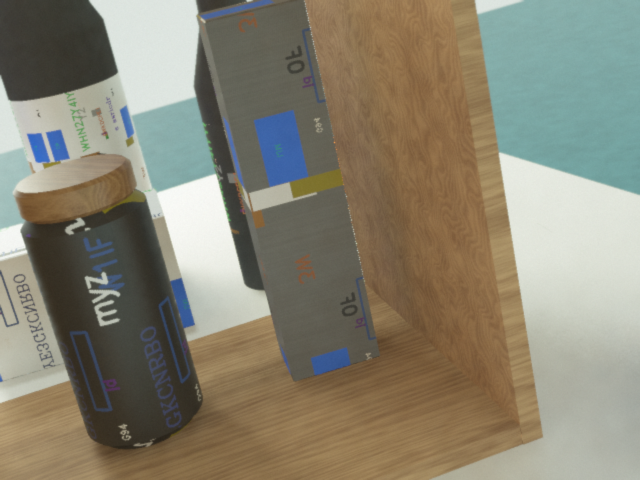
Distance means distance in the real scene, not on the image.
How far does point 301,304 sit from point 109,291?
0.10 meters

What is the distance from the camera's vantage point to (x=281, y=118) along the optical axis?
18.90 inches

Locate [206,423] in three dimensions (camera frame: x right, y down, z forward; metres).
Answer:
(-0.056, 0.091, 0.503)

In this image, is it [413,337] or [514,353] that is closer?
[514,353]

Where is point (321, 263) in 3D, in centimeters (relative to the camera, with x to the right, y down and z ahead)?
(0.1, 1.2, 50.7)

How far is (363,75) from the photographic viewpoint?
0.51m

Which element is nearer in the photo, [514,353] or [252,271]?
[514,353]

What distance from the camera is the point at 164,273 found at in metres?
0.48

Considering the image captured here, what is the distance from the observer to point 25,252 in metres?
0.61

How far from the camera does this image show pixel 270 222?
494 mm

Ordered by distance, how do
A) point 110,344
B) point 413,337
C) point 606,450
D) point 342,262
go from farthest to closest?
1. point 413,337
2. point 342,262
3. point 110,344
4. point 606,450

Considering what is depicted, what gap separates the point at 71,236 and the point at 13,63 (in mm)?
247

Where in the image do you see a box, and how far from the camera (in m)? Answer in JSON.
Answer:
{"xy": [290, 182], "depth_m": 0.491}

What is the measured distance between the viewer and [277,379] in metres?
0.53

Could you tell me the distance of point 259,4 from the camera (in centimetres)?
47.5

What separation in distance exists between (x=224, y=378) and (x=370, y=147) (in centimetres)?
14.5

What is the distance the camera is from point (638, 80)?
3659 millimetres

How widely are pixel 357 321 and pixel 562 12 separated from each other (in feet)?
16.26
